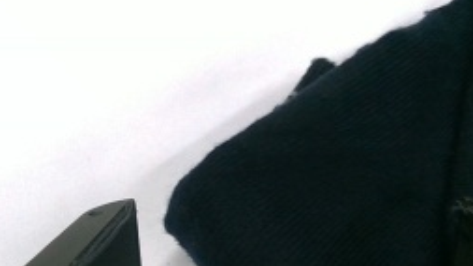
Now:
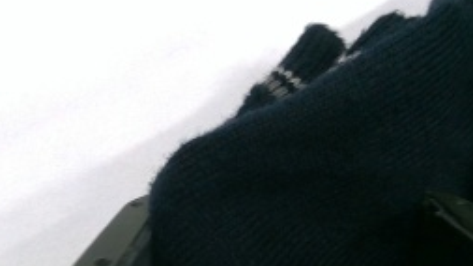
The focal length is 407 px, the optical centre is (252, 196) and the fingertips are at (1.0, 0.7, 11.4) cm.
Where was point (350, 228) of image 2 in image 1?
[353, 205]
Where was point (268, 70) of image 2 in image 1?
[286, 94]
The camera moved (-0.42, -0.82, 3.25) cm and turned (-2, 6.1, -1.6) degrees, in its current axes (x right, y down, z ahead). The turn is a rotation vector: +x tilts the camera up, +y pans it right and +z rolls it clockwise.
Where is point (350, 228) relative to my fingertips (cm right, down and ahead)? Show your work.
Same point in image 1: (353, 205)
Lens distortion: small
With the camera's turn undone = (353, 205) rotated by (2, -6.1, 1.6) degrees = (308, 193)
Parallax in x = 308 − 350 = -42 px
Pixels from centre = 308 − 252 = 56 px
Depth = (focal length × move right − pixels from centre × move ahead) / parallax = (407 × (-0.42) − 56 × 3.25) / (-42) = (-170.94 − 182) / (-42) = -352.94 / (-42) = 8.4 cm
Right of the camera = (x − centre x) × depth / focal length = (350 − 252) × 8.4 / 407 = 2.0 cm
Down from the camera = (y − centre y) × depth / focal length = (228 − 196) × 8.4 / 407 = 0.7 cm
From the fingertips = (right, down, depth) − fingertips = (2.0, 0.7, 8.4) − (1.0, 0.7, 11.4) = (1.0, 0.0, -3.0) cm
Between the fingers? maybe
